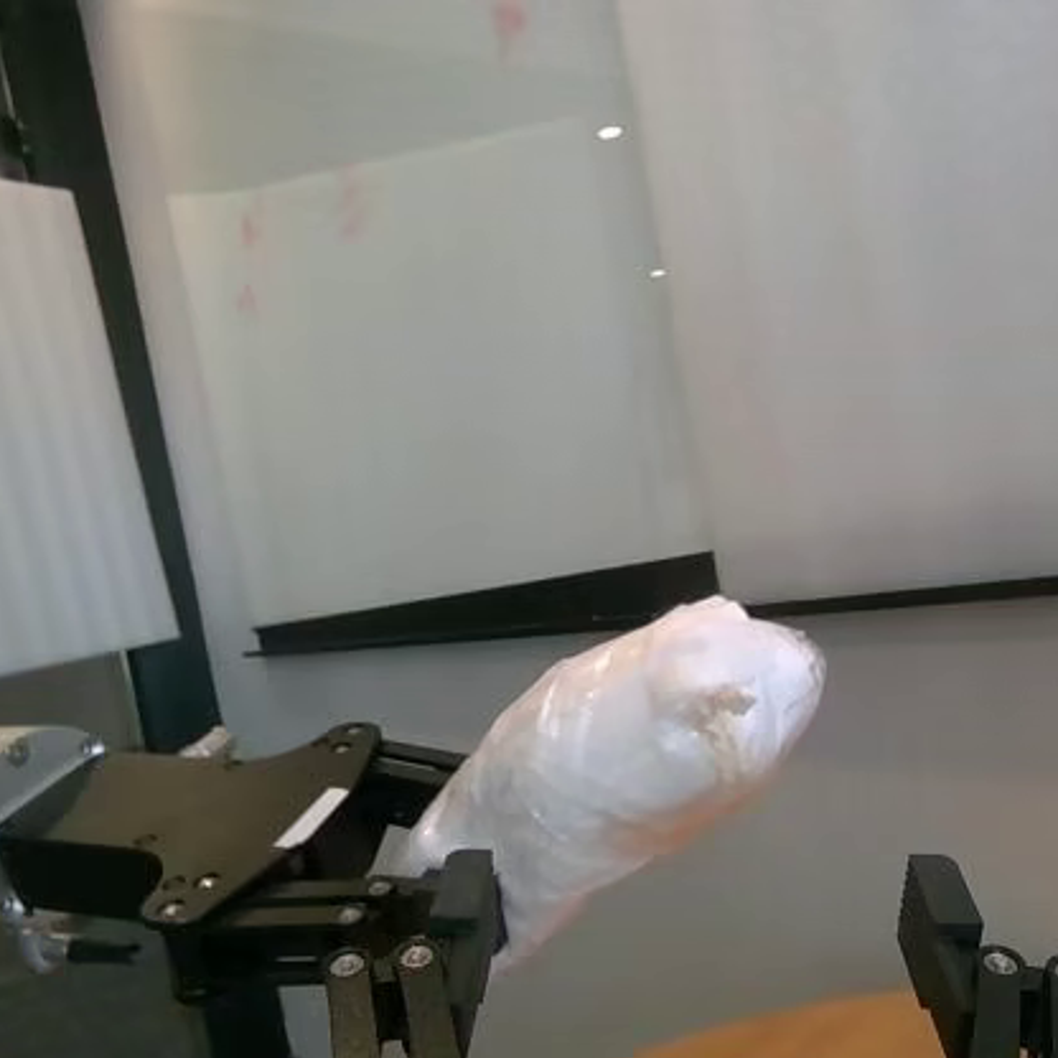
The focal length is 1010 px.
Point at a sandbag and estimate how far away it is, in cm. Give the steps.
Position in the image: (634, 748)
Endpoints: (545, 675), (671, 848)
Apparent size = sqrt((671 - 545)^2 + (848 - 675)^2) = 214 px
Physical size ≈ 4.5 cm
Depth = focal length * physical size / apparent size = 1010 * 4.5 / 214 = 21.2 cm
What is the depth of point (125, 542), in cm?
218.2
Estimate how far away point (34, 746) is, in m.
0.294
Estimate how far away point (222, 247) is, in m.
1.694
